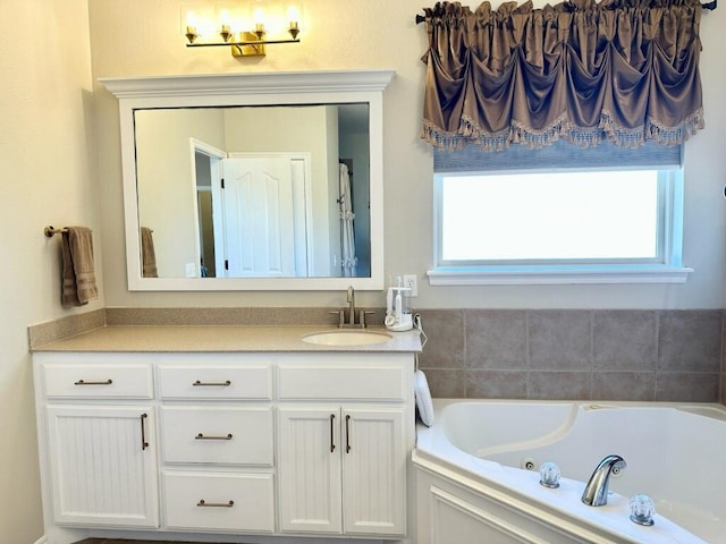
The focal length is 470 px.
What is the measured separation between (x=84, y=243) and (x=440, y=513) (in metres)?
1.98

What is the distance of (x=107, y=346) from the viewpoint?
206 centimetres

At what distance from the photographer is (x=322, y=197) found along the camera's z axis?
2.44 metres

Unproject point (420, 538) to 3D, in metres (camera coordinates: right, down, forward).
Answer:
(0.23, 1.08, 1.89)

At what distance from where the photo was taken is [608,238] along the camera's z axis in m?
2.44

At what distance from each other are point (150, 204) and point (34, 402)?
1.09 meters

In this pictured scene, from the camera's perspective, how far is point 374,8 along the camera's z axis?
234 cm

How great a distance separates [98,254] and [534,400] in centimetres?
242

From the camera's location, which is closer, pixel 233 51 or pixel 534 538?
pixel 534 538

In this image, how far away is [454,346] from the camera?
2.41 metres

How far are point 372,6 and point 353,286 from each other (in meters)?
1.41

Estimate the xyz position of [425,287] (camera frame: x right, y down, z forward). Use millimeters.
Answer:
(326, 79, 2420)

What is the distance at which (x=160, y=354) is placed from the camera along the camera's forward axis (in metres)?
2.00

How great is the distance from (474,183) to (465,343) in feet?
2.78

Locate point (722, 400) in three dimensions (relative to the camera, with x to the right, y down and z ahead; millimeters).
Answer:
(1761, 631, 2295)

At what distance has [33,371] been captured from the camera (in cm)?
204

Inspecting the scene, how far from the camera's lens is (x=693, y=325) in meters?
2.30

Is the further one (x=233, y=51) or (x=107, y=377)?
(x=233, y=51)

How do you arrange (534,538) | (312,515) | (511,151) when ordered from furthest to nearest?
(511,151)
(312,515)
(534,538)

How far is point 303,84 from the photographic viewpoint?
2.34m

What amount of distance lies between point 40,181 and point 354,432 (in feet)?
5.83

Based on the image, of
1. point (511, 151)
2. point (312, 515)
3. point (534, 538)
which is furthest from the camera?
point (511, 151)

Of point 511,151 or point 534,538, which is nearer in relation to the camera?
point 534,538
